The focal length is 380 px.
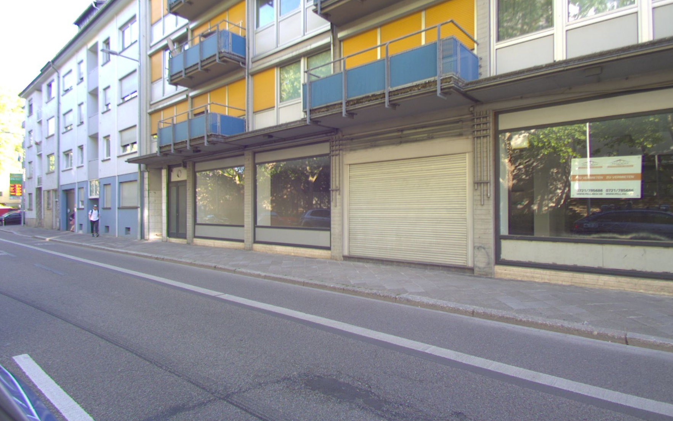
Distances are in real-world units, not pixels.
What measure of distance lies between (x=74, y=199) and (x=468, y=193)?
28.7 m

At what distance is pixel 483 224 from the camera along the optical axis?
7989 millimetres

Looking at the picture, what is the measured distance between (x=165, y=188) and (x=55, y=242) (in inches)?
355

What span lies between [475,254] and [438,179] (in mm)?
1814

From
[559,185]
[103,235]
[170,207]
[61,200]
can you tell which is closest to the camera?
[559,185]

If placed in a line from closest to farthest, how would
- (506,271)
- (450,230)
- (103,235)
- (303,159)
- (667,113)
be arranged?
1. (667,113)
2. (506,271)
3. (450,230)
4. (303,159)
5. (103,235)

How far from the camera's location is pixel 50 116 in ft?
97.8

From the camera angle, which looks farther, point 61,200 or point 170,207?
point 61,200

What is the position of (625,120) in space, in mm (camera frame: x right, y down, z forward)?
(5192, -1568, 6976)

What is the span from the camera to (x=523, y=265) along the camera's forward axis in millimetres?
7624

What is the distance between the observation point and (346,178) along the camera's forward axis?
10.4 metres

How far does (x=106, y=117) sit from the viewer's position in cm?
2178

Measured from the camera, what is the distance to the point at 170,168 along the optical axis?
55.3ft

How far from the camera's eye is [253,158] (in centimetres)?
1297

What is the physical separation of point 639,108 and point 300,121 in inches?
278

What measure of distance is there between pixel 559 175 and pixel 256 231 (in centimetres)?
1094

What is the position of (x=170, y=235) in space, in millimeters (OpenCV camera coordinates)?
(-7434, 1100, 16793)

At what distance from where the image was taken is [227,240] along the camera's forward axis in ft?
46.2

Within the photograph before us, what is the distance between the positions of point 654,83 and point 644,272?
299cm

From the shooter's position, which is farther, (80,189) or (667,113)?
(80,189)

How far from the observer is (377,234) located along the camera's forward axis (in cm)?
976

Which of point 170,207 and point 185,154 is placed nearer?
point 185,154

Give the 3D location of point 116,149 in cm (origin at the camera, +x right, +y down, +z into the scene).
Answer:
(-1216, -328, 2061)
